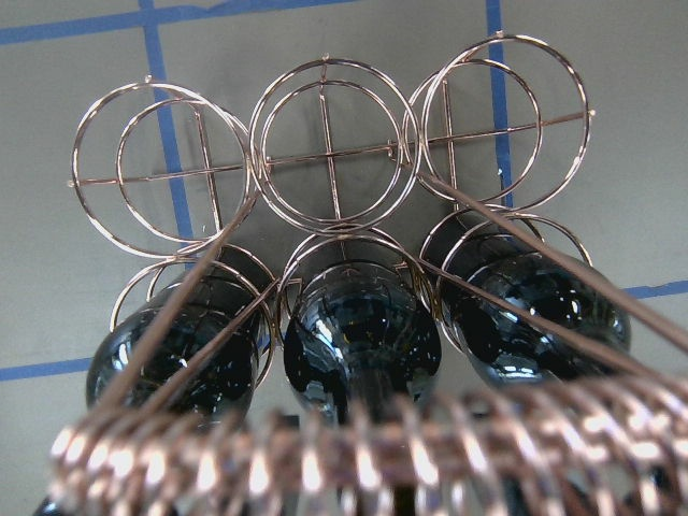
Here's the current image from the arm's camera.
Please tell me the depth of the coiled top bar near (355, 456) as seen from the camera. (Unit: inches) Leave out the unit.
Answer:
4.8
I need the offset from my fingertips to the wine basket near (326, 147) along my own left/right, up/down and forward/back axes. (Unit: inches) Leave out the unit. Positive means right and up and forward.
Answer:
-1.1, +4.7, +8.2
